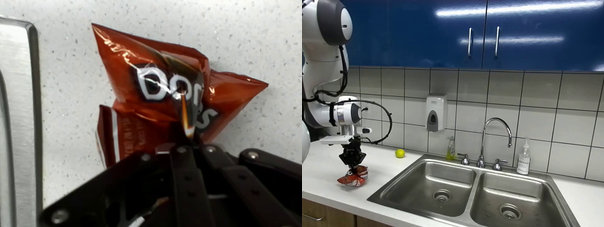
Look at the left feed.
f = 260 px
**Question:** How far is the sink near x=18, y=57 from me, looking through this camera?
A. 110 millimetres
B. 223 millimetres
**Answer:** B. 223 millimetres

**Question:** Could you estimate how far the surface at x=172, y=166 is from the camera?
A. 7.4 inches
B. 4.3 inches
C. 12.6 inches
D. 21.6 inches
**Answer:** B. 4.3 inches

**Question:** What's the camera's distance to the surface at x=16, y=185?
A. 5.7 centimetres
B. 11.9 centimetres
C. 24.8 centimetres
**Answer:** C. 24.8 centimetres

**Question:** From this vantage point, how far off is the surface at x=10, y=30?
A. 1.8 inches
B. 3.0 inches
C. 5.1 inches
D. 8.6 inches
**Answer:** D. 8.6 inches

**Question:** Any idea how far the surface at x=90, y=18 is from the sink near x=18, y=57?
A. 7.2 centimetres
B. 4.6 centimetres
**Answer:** A. 7.2 centimetres

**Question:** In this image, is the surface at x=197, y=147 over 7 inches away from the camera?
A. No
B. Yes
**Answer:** A. No

